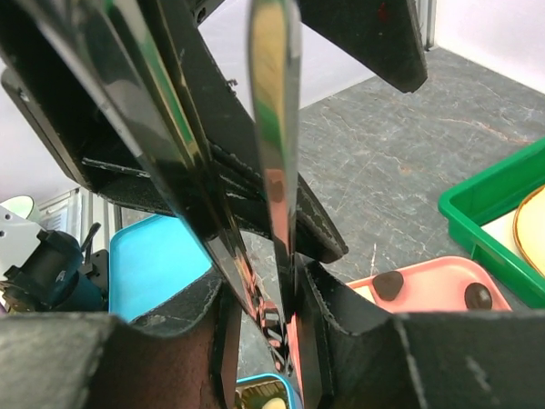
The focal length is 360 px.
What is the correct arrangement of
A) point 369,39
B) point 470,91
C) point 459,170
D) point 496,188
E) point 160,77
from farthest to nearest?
point 470,91, point 459,170, point 496,188, point 369,39, point 160,77

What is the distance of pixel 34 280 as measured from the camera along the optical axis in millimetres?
377

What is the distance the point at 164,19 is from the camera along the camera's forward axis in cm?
5.1

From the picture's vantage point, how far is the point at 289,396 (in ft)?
0.997

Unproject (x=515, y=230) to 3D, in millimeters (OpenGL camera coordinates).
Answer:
(255, -27, -370)

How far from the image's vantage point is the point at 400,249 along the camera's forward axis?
43.4 centimetres

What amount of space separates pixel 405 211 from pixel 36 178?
2.166 feet

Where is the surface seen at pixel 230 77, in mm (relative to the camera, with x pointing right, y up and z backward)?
(-80, 243, -677)

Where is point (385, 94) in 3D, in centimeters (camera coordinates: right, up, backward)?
(20.9, 20.3, -65.5)

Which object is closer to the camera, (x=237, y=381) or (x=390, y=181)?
(x=237, y=381)

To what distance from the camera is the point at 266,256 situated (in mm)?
480

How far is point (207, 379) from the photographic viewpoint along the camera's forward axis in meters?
0.066

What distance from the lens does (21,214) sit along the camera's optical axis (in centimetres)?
60.4

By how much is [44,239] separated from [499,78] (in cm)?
72.5

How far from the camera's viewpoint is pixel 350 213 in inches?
19.38

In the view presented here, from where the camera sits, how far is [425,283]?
0.394 metres

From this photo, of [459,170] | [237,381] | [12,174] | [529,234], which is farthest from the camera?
[12,174]

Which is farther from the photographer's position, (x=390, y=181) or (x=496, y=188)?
(x=390, y=181)

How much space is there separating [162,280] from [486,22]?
0.693 m

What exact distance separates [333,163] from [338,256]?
471 millimetres

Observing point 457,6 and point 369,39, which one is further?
point 457,6

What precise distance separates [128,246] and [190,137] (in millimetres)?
545

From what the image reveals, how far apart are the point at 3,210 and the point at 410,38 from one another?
1.345 ft
